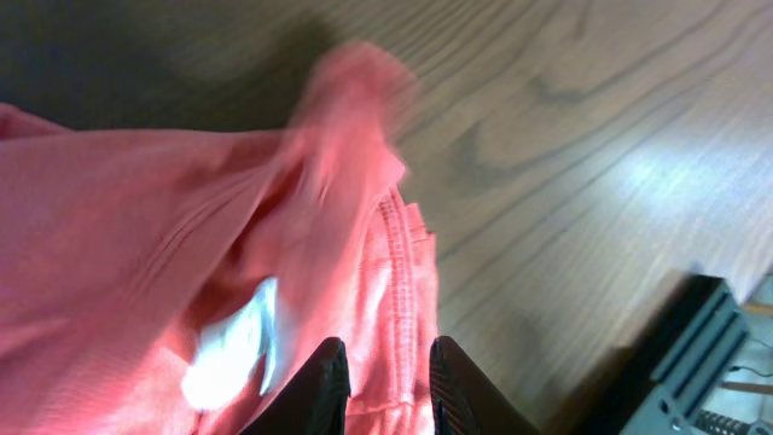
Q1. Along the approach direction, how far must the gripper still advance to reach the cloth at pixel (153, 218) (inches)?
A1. 3.2in.

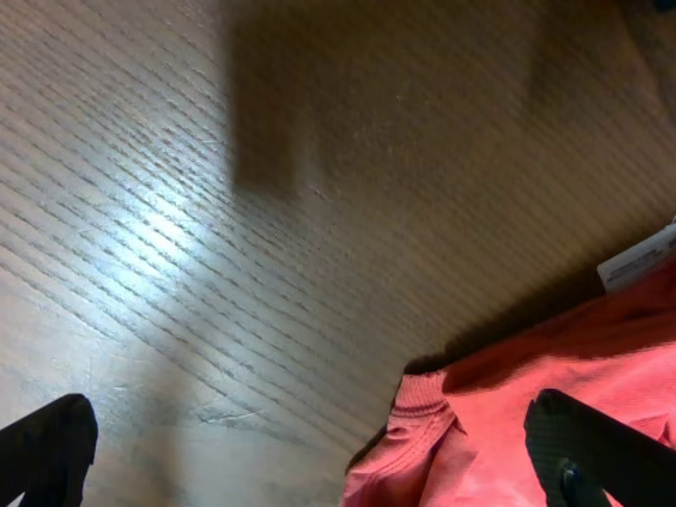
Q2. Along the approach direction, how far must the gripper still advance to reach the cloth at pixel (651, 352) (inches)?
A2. 2.3in.

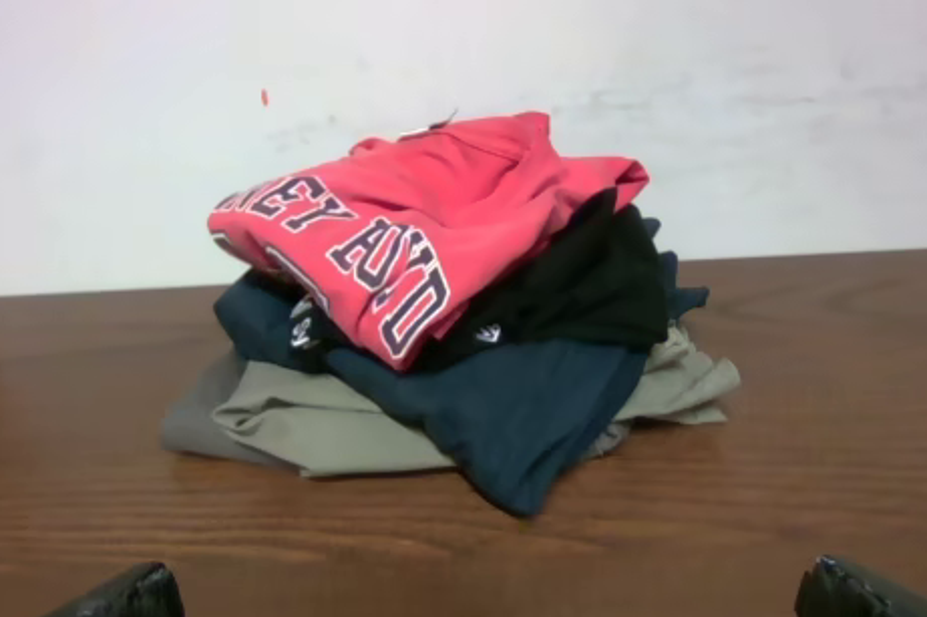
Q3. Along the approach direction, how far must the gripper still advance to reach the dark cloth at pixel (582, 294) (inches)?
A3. 10.9in.

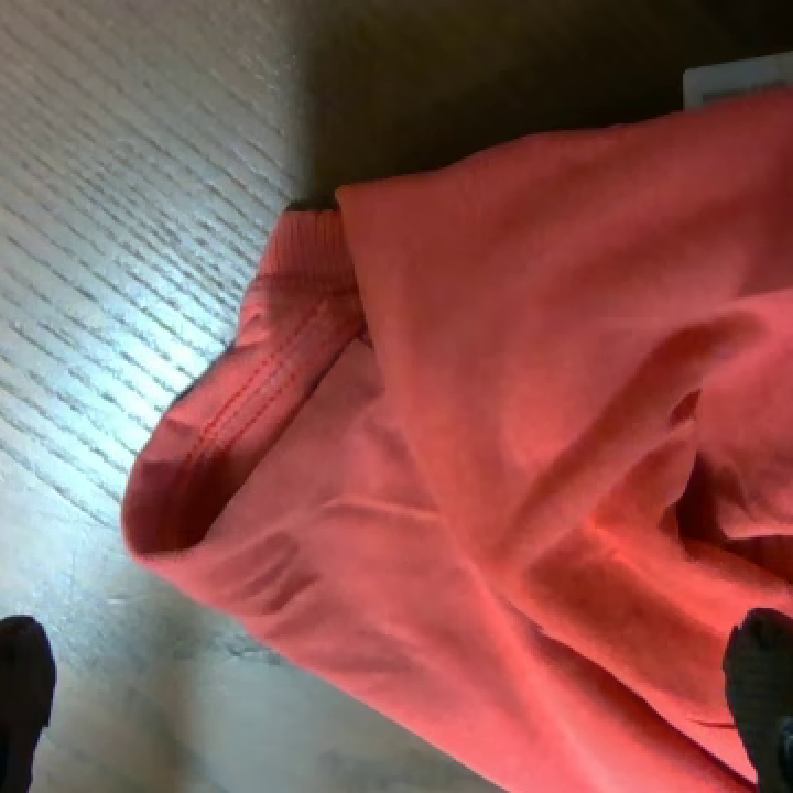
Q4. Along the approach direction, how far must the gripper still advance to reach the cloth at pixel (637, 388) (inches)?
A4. 2.0in.

